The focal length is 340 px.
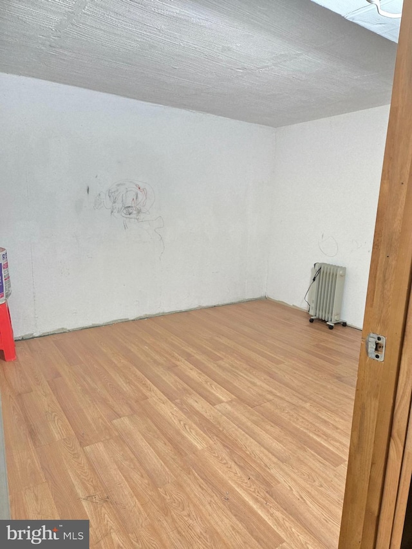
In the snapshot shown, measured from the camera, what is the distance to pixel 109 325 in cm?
400

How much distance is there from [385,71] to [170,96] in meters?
1.98

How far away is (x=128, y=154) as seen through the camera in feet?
12.5

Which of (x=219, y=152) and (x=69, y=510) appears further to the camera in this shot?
(x=219, y=152)

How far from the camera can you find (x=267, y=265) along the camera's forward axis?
525cm

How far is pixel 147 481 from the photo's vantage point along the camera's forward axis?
5.94 feet

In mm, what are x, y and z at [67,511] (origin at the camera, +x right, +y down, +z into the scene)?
(-648, 1106, 1609)

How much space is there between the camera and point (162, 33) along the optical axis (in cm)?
216

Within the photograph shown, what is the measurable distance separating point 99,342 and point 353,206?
321 cm

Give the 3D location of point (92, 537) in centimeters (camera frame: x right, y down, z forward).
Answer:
(-49, 114, 150)

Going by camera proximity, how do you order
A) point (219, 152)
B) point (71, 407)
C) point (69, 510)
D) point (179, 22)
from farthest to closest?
point (219, 152), point (71, 407), point (179, 22), point (69, 510)

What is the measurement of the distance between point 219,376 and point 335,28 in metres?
2.55

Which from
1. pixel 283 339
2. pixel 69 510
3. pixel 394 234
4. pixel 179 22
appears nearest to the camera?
pixel 394 234

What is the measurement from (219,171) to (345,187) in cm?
156

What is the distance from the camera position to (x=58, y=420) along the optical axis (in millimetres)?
2273

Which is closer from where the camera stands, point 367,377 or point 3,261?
point 367,377

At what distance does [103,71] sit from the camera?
291 centimetres

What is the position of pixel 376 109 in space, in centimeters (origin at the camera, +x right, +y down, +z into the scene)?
(183, -177, 370)

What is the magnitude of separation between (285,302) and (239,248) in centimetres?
104

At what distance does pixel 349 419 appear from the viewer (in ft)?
7.77

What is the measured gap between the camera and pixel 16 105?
124 inches

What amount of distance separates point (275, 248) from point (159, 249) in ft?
6.00

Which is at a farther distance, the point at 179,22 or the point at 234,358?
the point at 234,358
